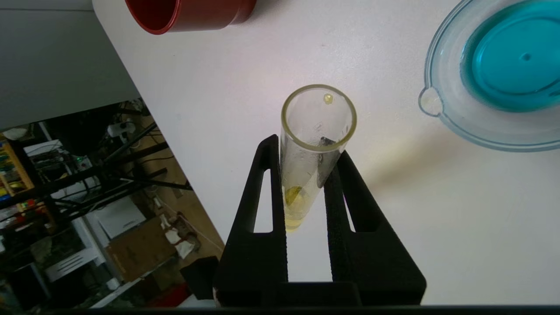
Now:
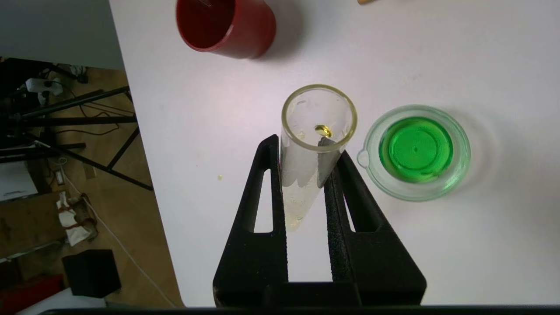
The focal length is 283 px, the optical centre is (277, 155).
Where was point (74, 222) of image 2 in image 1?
[179, 238]
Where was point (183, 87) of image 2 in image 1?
[189, 87]
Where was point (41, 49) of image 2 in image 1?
[84, 98]
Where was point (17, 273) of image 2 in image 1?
[155, 286]
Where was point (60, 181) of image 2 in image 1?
[159, 205]
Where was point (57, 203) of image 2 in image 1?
[161, 224]
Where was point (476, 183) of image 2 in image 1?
out of view
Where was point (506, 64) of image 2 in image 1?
out of view
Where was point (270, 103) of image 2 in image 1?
[281, 69]
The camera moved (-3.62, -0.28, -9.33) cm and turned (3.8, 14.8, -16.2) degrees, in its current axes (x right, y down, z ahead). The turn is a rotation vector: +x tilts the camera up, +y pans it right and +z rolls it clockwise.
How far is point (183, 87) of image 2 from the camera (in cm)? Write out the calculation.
Same point in image 1: (189, 87)
Lens distortion: small
Without the rotation = (189, 87) rotated by (-3.8, -14.8, 16.2) degrees = (127, 65)
Parallax in x = 127 - 183 = -56 px
Pixels from centre = 127 - 277 = -150 px
Depth = (focal length * move right - pixels from centre * move ahead) / parallax = (283 * (-3.62) - (-150) * (-9.33)) / (-56) = (-1024.46 - 1399.5) / (-56) = -2423.96 / (-56) = 43.3 cm
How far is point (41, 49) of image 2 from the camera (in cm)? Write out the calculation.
Same point in image 1: (84, 98)
Lens distortion: small
Without the rotation = (84, 98) rotated by (-3.8, -14.8, 16.2) degrees = (-13, 31)
Parallax in x = -13 - 41 = -54 px
Pixels from centre = -13 - 277 = -290 px
Depth = (focal length * move right - pixels from centre * move ahead) / parallax = (283 * (-3.62) - (-290) * (-9.33)) / (-54) = (-1024.46 - 2705.7) / (-54) = -3730.16 / (-54) = 69.1 cm
